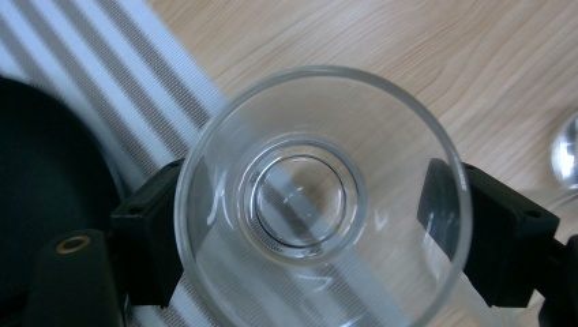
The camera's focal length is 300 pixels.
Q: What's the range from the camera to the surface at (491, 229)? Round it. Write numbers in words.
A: Seven centimetres.
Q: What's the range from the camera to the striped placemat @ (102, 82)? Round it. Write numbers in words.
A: Twenty centimetres.
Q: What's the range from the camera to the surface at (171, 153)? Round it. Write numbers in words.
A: Nineteen centimetres.
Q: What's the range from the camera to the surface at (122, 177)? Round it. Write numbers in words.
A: Nineteen centimetres.
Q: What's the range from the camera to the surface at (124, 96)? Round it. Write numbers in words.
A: Nineteen centimetres.
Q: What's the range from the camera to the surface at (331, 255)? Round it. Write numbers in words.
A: Fourteen centimetres.
